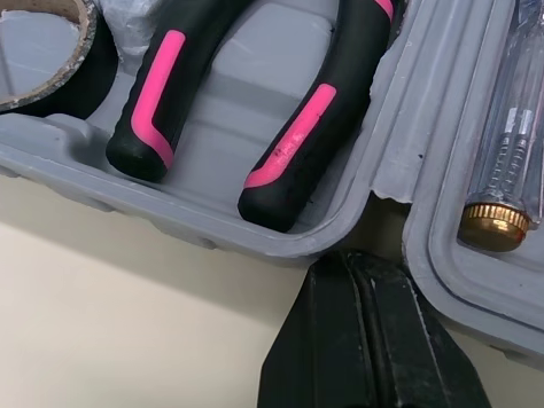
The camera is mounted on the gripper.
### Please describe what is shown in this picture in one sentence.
A grey case on a pale surface holds a tool with black and pink handles, a roll of black tape and a clear-handled item with a gold-coloured cap, while a black gripper extends from the bottom edge.

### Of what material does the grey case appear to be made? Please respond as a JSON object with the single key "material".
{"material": "plastic"}

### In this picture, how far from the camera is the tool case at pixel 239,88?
11.1 centimeters

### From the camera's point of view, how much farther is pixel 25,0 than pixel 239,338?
2.4 centimeters

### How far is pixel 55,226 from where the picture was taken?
11.1 centimeters

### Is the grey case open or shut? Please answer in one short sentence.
The grey case is open.

